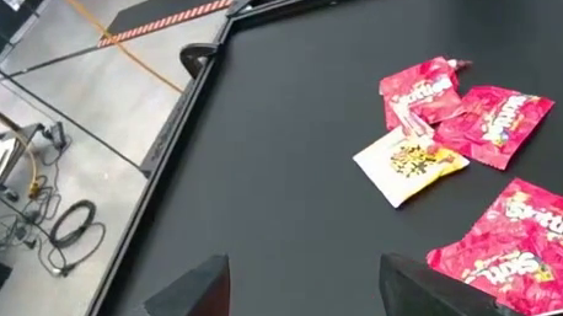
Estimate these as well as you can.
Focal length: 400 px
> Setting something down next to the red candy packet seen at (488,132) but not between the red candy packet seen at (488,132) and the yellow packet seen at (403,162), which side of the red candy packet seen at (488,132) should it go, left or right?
right
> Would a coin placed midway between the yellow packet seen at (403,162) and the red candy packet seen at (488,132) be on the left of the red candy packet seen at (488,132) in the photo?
yes
